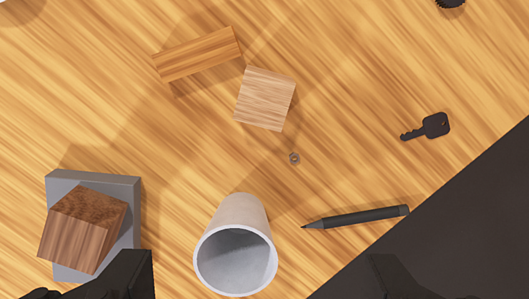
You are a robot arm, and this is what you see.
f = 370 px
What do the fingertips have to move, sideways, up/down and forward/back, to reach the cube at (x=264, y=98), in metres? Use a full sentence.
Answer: The arm brings its fingertips to the cube at (x=264, y=98) by translating the gripper 0.002 m to the right, 0.026 m up and 0.192 m forward.
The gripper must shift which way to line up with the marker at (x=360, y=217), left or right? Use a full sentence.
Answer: The marker at (x=360, y=217) lies to the gripper's right.
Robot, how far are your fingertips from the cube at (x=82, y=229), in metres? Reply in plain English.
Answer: Straight-line range from the fingertips to the cube at (x=82, y=229): 0.233 m.
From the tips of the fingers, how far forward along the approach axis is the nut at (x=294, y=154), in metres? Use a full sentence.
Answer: The forward offset of the nut at (x=294, y=154) from the gripper's fingertips along the gripper's pointing direction is 0.229 m.
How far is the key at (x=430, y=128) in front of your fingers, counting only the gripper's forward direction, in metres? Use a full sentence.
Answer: In the gripper's forward direction, the gap from the tips to the key at (x=430, y=128) measures 0.231 m.
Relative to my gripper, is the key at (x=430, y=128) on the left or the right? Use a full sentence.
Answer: The key at (x=430, y=128) lies to the gripper's right.
